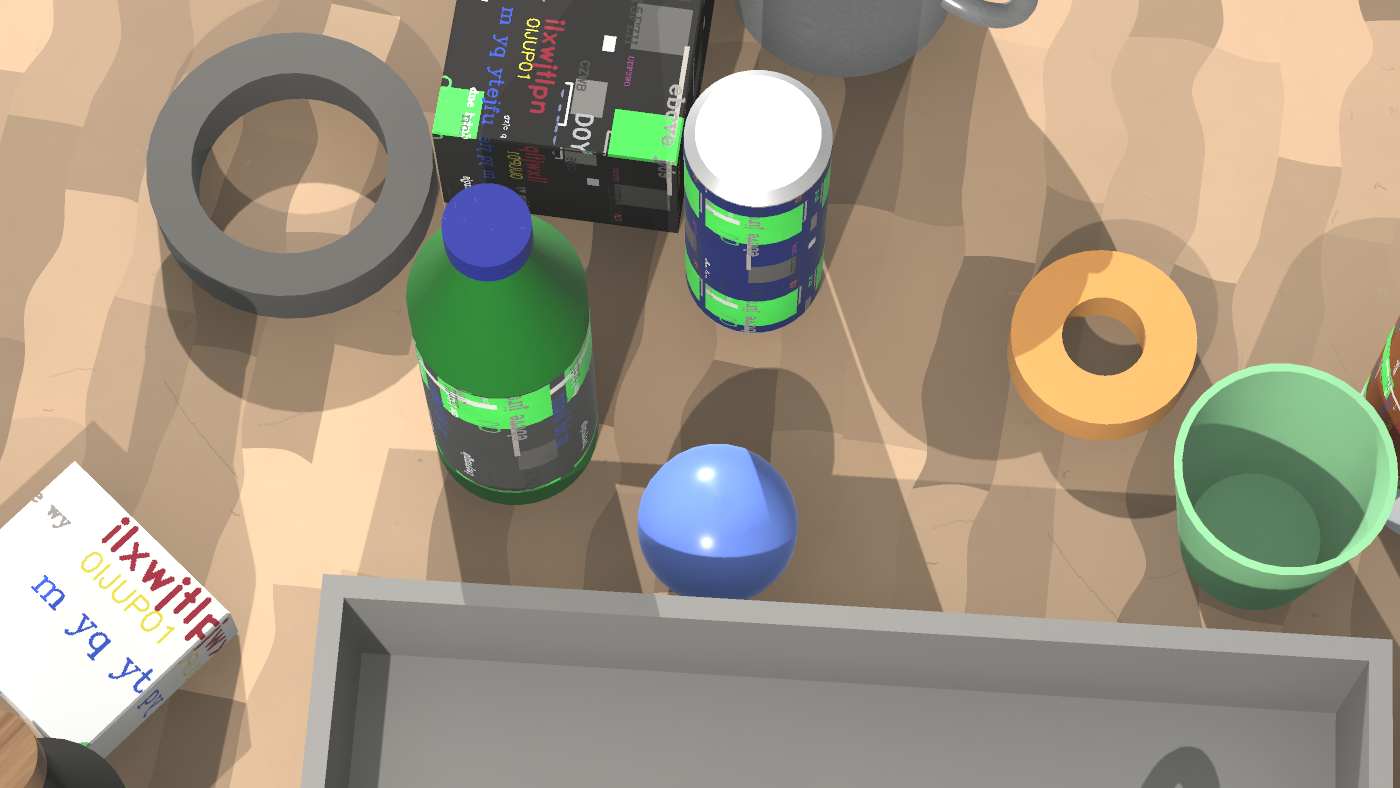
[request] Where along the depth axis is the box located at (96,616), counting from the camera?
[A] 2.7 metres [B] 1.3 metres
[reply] [B] 1.3 metres
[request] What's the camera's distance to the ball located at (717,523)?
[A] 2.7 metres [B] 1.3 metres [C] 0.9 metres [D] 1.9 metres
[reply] [B] 1.3 metres
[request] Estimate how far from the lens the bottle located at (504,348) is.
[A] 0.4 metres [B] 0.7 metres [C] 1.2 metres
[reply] [C] 1.2 metres
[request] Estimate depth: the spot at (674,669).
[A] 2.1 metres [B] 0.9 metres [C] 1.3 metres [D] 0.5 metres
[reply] [C] 1.3 metres
